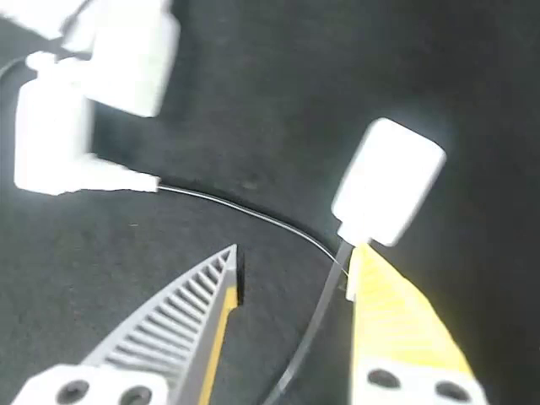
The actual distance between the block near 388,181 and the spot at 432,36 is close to 7.4 cm.
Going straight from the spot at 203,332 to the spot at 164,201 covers 11.5 cm.
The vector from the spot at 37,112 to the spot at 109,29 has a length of 4.7 cm.
